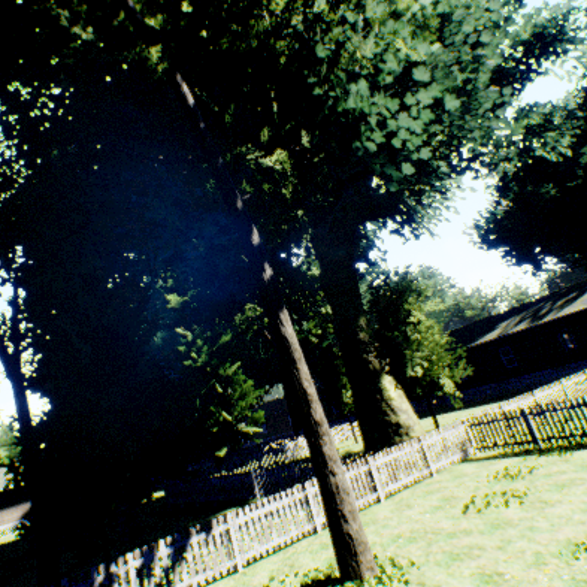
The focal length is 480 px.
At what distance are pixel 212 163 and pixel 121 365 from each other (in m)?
20.3

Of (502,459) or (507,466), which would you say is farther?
(502,459)

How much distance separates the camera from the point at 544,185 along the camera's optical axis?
146ft

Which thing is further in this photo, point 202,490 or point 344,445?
point 344,445

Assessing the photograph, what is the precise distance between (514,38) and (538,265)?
27.8 meters

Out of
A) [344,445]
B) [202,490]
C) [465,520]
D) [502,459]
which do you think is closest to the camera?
[465,520]

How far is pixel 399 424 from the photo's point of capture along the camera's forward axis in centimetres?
2392

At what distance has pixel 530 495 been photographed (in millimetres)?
11467

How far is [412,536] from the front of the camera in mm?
10937

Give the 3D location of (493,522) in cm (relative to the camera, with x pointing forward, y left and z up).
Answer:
(1038, -406, -462)

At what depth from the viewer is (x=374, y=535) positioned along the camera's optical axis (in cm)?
1190

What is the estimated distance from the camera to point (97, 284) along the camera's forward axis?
28.4m

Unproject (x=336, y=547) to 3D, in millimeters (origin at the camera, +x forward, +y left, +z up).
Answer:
(9459, -783, -4732)

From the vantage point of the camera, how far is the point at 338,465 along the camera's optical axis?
32.3 ft

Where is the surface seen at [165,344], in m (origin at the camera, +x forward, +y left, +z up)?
(72.20, 19.58, -7.38)

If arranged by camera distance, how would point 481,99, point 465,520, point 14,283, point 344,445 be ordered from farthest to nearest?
point 344,445, point 14,283, point 481,99, point 465,520

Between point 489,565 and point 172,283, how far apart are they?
49.7 m

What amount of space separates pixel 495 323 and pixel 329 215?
95.6 ft

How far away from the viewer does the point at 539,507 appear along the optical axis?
34.3 feet

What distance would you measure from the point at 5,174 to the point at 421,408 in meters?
42.1

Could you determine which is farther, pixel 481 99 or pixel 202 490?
pixel 202 490

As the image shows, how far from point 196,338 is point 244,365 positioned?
783 centimetres
